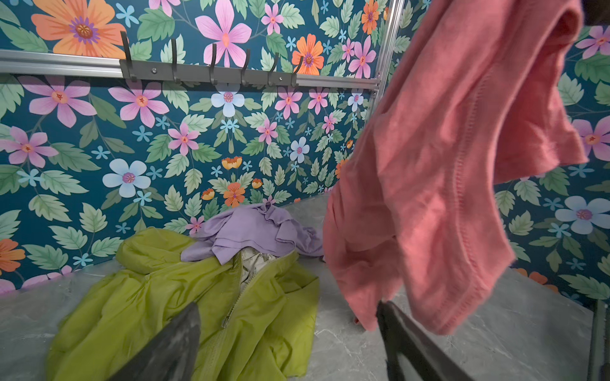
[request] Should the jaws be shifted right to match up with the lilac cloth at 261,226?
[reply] no
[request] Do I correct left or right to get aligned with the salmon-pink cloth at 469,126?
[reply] right
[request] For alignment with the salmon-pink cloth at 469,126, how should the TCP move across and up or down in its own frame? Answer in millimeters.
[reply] right: 133 millimeters, then up: 58 millimeters
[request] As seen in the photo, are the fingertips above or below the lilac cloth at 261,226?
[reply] below
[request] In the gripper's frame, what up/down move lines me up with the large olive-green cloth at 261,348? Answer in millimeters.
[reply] down: 267 millimeters
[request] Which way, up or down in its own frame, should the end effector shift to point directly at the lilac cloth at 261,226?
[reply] down
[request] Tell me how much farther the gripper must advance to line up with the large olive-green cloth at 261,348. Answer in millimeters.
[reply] about 135 millimeters
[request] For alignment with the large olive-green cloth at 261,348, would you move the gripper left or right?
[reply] left
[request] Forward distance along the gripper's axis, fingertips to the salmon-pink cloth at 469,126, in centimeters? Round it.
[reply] about 10 centimeters
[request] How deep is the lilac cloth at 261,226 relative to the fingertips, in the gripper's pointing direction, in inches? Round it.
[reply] about 14 inches
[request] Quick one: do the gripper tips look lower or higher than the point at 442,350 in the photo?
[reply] higher
